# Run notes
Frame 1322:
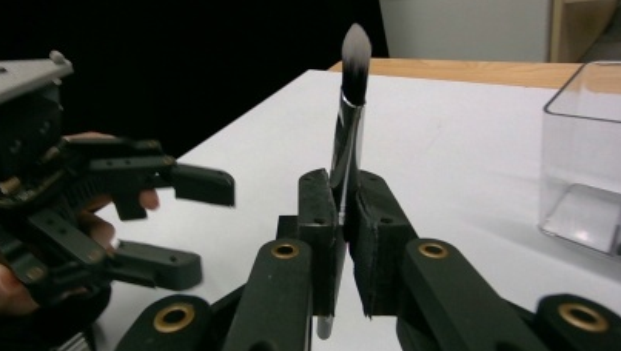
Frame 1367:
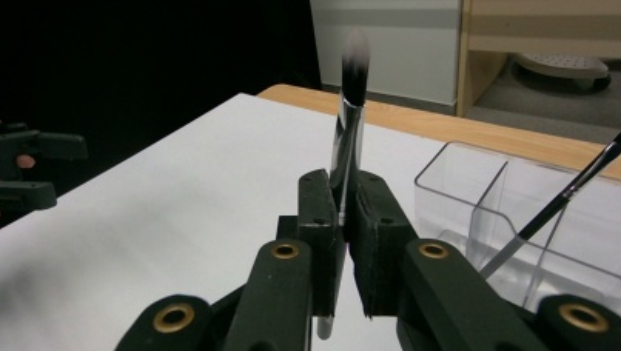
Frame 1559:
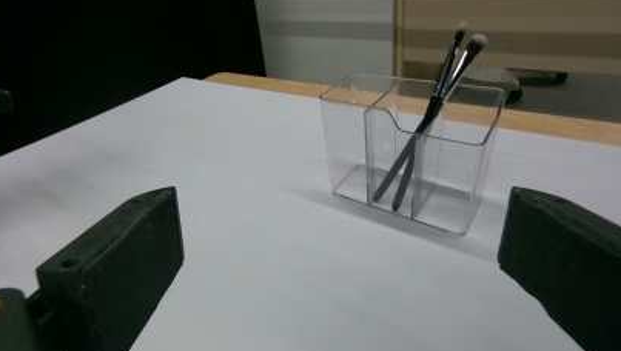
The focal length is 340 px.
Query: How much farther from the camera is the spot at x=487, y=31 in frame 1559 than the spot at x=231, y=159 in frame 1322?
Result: 78.3 cm
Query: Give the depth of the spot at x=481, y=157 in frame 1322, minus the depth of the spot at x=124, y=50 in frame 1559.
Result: -93.0 cm
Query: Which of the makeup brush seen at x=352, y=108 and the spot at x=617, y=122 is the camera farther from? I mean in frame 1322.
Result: The spot at x=617, y=122
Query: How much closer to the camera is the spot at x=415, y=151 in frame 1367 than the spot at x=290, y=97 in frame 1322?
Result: 17.5 cm
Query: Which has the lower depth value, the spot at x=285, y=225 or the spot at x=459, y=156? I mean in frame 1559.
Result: The spot at x=459, y=156
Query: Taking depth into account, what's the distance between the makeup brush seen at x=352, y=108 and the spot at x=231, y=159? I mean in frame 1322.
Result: 42.9 cm
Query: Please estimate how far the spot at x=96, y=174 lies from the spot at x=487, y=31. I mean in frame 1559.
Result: 139.0 cm
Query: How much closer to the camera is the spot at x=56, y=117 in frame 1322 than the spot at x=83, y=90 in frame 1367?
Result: 84.6 cm
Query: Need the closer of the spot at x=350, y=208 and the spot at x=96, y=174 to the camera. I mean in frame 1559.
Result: The spot at x=350, y=208
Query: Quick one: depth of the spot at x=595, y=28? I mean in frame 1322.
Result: 146.0 cm
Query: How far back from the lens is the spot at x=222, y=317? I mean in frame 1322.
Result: 6.3 cm
